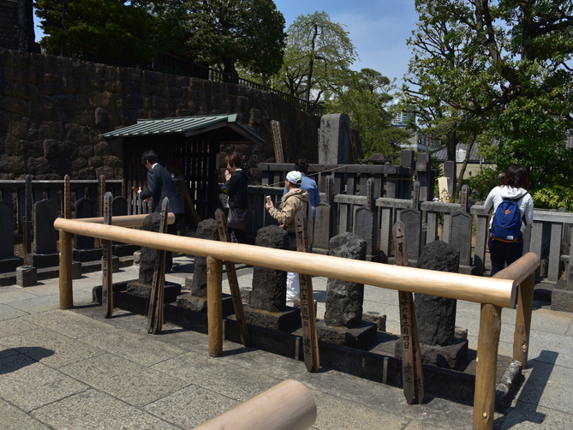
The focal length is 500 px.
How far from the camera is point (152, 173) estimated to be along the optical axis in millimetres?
6592

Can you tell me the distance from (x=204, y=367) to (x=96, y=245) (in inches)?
189

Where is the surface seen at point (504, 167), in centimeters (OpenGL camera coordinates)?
(703, 154, -1595)

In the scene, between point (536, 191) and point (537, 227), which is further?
point (536, 191)

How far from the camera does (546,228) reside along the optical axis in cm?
661

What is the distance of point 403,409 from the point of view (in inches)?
115

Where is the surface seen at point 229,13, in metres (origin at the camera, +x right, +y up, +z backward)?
(-2.25, 8.04, -19.87)

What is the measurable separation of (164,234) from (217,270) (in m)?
0.63

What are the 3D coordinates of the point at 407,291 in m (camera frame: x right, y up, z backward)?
(0.68, -0.43, -2.80)

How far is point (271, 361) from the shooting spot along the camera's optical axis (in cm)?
370

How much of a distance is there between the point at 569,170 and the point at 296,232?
45.8 ft

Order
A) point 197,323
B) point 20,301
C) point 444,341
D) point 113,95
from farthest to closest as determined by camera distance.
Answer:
point 113,95, point 20,301, point 197,323, point 444,341

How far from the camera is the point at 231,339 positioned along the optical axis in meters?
4.13

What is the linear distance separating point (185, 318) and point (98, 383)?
1.26 m

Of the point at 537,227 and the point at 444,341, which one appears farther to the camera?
the point at 537,227

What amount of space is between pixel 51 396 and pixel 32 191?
199 inches

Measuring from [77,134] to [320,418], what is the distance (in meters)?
11.6

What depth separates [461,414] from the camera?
2875mm

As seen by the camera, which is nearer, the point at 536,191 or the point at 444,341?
the point at 444,341

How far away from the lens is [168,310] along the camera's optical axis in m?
4.58

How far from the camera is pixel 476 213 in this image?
22.3 ft

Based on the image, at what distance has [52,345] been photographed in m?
3.92

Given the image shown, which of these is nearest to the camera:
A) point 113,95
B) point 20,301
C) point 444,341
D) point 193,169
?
point 444,341
